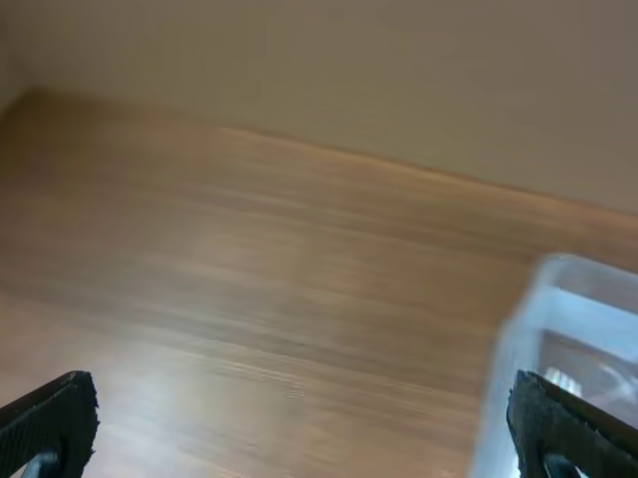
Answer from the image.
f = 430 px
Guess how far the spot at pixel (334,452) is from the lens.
The scene depth at the spot at pixel (334,452) is 320 millimeters.
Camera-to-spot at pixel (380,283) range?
The depth of the spot at pixel (380,283) is 404 millimeters.
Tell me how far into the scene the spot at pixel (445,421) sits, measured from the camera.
Relative to the camera, the spot at pixel (445,421) sits at a depth of 335 millimeters.
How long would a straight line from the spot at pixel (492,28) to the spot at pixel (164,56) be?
The spot at pixel (492,28) and the spot at pixel (164,56) are 334 millimeters apart.
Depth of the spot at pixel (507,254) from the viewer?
From the viewpoint of this photo, the spot at pixel (507,254) is 426 millimeters away.
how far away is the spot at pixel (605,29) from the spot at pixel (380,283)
The estimated distance from the spot at pixel (605,29) to the spot at pixel (380,283) is 267 millimeters.
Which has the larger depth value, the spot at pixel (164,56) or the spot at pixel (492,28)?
Between the spot at pixel (164,56) and the spot at pixel (492,28), the one lying at greater depth is the spot at pixel (164,56).
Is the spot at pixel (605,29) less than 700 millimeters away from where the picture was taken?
yes
